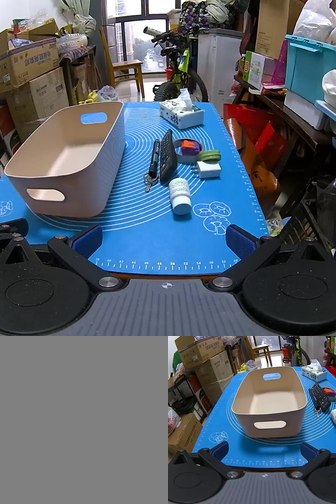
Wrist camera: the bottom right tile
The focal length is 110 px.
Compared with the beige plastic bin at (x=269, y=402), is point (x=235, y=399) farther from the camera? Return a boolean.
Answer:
False
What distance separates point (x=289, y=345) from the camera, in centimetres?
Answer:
I'd estimate 171.0 cm.
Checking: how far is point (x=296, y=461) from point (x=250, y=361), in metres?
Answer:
~1.960 m
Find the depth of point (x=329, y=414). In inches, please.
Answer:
Maybe 12.8 in.
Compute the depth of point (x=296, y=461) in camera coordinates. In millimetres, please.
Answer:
Approximately 255 mm.
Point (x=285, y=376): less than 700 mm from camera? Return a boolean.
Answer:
True
